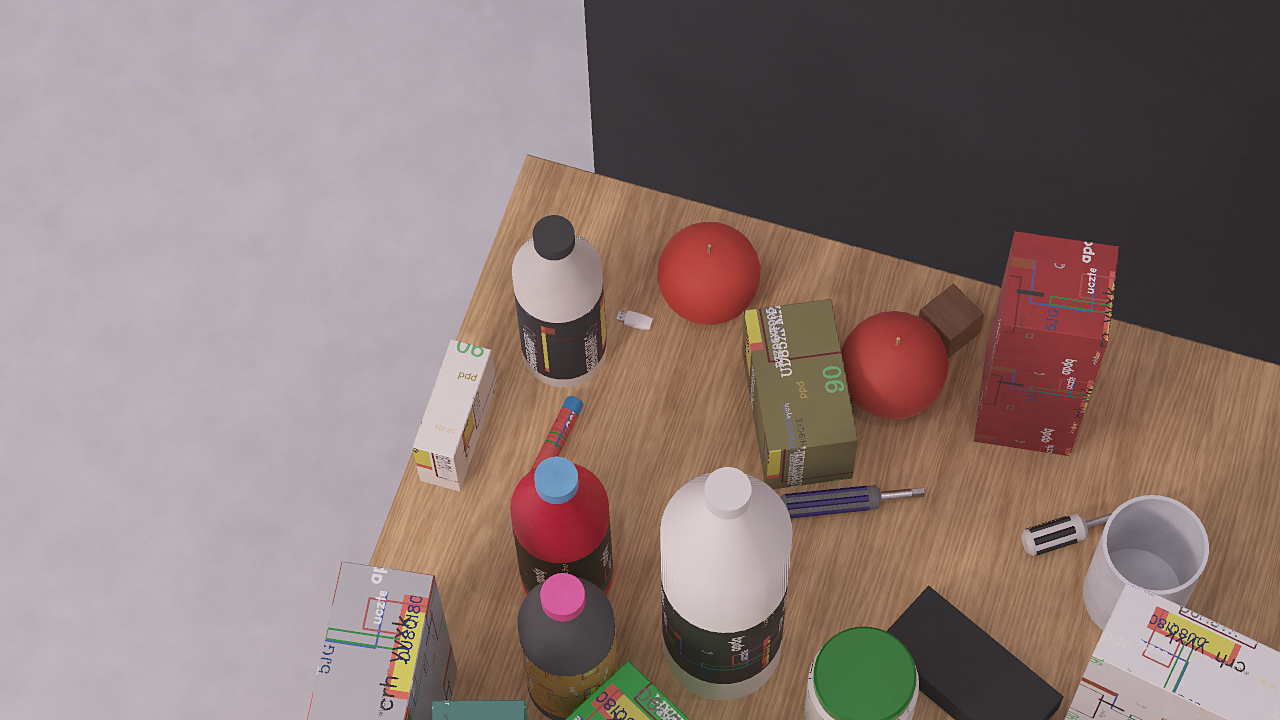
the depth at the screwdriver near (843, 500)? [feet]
6.8 feet

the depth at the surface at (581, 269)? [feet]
6.6 feet

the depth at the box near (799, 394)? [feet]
6.7 feet

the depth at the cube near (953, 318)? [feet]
7.0 feet

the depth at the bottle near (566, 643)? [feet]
6.2 feet

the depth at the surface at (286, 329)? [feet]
9.5 feet

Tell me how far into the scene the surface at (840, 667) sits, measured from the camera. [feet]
6.4 feet

